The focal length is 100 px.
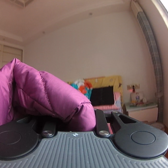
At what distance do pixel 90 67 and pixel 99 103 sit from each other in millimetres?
769

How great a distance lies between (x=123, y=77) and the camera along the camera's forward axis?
5.322ft

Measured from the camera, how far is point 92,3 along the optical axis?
1.466 metres

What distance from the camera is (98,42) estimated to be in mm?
1751

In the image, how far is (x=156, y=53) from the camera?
1118mm

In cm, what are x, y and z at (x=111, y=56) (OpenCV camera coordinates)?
(50.8, -49.8, 168.2)

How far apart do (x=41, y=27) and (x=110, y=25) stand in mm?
1717

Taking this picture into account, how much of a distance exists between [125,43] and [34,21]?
6.955 ft

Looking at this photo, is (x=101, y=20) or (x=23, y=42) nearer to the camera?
(x=101, y=20)

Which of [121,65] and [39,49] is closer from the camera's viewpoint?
[121,65]

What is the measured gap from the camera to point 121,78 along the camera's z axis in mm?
1614

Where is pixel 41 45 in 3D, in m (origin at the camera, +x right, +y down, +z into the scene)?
(-1.128, -1.043, 2.245)

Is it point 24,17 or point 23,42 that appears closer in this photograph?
point 24,17

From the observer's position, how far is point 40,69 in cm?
225.8

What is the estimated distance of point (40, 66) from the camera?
226.3 cm

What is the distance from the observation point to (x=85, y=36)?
1.831 meters

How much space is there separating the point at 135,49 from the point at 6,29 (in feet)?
10.258

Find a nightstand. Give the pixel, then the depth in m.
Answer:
(142, 111), 1.155 m
